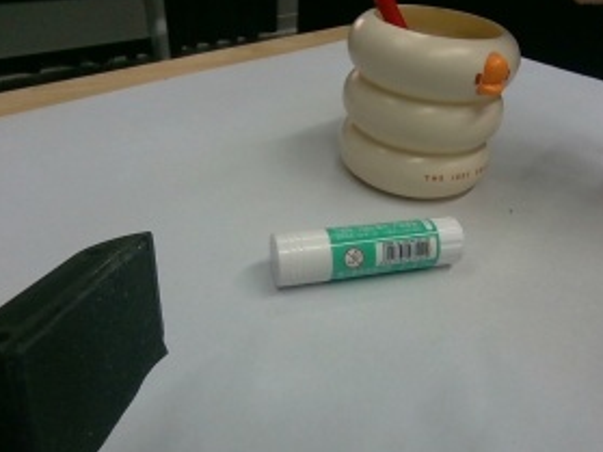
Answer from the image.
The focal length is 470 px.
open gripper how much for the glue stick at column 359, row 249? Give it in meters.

0.02m

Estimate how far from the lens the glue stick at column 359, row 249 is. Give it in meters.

0.22m

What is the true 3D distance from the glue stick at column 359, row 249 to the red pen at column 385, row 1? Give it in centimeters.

16cm

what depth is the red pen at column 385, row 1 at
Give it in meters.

0.28m

